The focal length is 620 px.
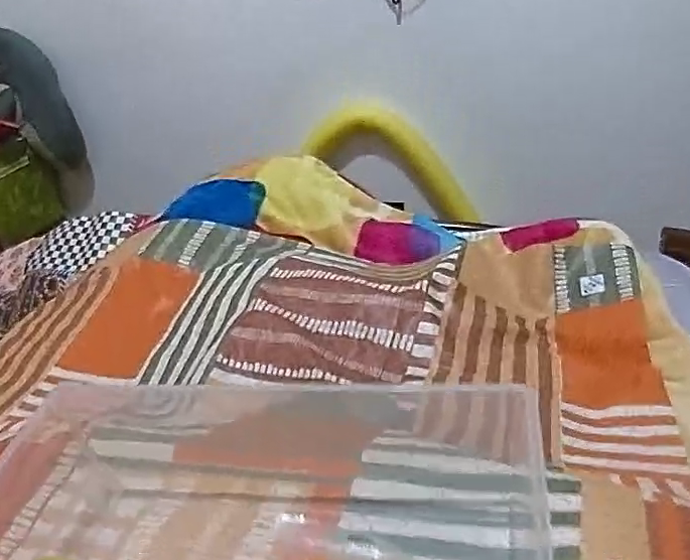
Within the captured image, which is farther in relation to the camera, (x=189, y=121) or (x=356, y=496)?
(x=189, y=121)

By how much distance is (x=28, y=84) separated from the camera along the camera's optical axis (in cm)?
159.0

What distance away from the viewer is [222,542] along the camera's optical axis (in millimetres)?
293

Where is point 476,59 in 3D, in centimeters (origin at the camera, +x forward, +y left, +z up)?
(142.8, -30.6, 54.6)

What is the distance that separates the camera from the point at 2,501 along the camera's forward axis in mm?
261

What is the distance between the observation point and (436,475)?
317 mm

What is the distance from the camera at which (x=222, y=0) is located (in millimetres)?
1505

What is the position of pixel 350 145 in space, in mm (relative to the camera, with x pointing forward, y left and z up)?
(1600, -10, 352)

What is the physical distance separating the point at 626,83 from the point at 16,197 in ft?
5.375

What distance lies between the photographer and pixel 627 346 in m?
0.539

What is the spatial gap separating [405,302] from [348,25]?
1.083m

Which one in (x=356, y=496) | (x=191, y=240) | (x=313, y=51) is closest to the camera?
(x=356, y=496)

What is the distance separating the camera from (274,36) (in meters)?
1.519

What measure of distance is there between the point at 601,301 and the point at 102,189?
1.619 metres

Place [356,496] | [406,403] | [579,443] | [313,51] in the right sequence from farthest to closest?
1. [313,51]
2. [579,443]
3. [356,496]
4. [406,403]

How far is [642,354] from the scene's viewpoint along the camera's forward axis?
1.721 ft

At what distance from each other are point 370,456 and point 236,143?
1.454 m

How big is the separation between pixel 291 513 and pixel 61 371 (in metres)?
0.425

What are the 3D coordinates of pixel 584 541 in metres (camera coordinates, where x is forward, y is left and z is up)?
(0.259, -0.114, -0.120)

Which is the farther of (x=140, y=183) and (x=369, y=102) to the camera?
(x=140, y=183)

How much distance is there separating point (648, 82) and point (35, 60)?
1.630 m

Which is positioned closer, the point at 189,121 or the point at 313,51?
the point at 313,51

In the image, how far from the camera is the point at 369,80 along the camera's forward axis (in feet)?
4.978
